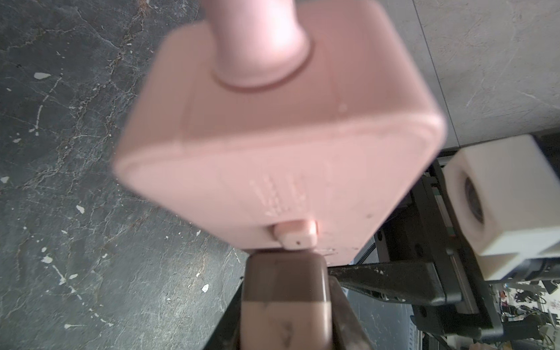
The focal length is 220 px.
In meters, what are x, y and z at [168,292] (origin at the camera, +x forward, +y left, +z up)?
(0.223, 0.107, -0.105)

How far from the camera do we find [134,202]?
212 millimetres

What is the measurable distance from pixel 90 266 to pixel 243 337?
0.612 feet

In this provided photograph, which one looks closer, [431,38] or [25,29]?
[25,29]

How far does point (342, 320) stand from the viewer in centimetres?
7.4

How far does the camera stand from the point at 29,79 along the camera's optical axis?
17.3cm

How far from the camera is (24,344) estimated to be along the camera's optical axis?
16.0 cm

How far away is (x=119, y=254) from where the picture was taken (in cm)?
20.0

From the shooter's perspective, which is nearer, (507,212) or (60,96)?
(507,212)

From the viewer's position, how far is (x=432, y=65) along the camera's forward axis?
18.38 inches

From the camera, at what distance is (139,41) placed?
22.9 centimetres

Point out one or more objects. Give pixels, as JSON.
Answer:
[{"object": "pink plug", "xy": [286, 286]}]

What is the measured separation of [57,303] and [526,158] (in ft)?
0.907

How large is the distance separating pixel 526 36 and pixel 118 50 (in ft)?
2.082

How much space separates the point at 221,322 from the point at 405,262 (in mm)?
99

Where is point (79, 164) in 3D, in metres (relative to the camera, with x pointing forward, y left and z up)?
(0.188, 0.163, 0.008)

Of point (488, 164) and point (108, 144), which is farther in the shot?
point (108, 144)

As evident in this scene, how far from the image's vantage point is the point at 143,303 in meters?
0.208
